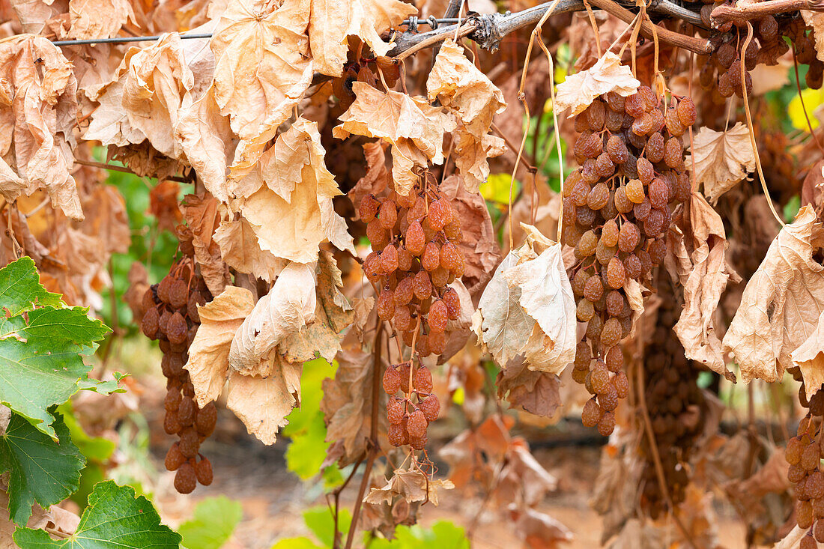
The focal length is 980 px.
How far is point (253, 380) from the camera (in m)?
0.714
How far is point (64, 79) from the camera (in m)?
0.757
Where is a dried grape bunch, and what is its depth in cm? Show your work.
Pixel: (619, 227)
Edge pixels: (587, 425), (642, 86)
Apparent size = √((642 - 587)² + (425 - 86)²) = 343 px
Actual size ≈ 24.0 cm
Depth = focal length × actual size / apparent size = 980 × 24.0 / 343 = 68.6 cm
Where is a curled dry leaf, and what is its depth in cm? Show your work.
Pixel: (703, 284)
Edge pixels: (700, 194), (705, 363)
Apparent size = √((705 - 700)² + (363 - 194)²) = 169 px
Actual size ≈ 12.5 cm
Depth = focal length × actual size / apparent size = 980 × 12.5 / 169 = 72.5 cm
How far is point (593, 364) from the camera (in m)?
0.706
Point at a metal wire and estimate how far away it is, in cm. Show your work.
Pixel: (128, 40)
Edge pixels: (52, 43), (458, 19)
Apparent size = √((458 - 52)² + (43 - 19)²) = 407 px
Actual size ≈ 30.3 cm
Depth = focal length × actual size / apparent size = 980 × 30.3 / 407 = 73.0 cm
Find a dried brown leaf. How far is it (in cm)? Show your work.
Pixel: (397, 129)
Edge pixels: (352, 90), (443, 159)
Apparent size = √((443 - 352)² + (159 - 90)²) = 114 px
Actual size ≈ 8.0 cm
Depth = focal length × actual size / apparent size = 980 × 8.0 / 114 = 68.8 cm
